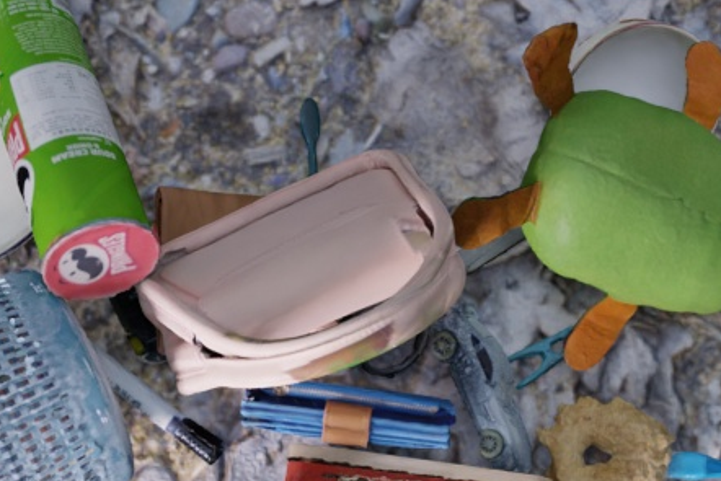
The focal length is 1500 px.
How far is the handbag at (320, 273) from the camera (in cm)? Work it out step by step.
Edges: (160, 347), (452, 216)
Physical size parallel to the image plane ≈ 18.8 cm
Size in pixels = √((452 − 160)² + (347 − 216)²) = 320 px
Depth = focal length × physical size / size in pixels = 1500 × 18.8 / 320 = 88.1 cm
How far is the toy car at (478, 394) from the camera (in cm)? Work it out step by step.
Edges: (452, 308), (525, 472)
Physical size parallel to the image plane ≈ 11.8 cm
Size in pixels = √((525 − 452)² + (472 − 308)²) = 180 px
Depth = focal length × physical size / size in pixels = 1500 × 11.8 / 180 = 98.3 cm
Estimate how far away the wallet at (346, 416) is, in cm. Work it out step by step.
Edges: (240, 403), (450, 428)
Physical size parallel to the image plane ≈ 13.6 cm
Size in pixels = √((450 − 240)² + (428 − 403)²) = 211 px
Depth = focal length × physical size / size in pixels = 1500 × 13.6 / 211 = 96.7 cm
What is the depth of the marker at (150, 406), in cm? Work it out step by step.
Edges: (99, 363), (222, 457)
Physical size parallel to the image plane ≈ 10.4 cm
Size in pixels = √((222 − 99)² + (457 − 363)²) = 155 px
Depth = focal length × physical size / size in pixels = 1500 × 10.4 / 155 = 100.6 cm
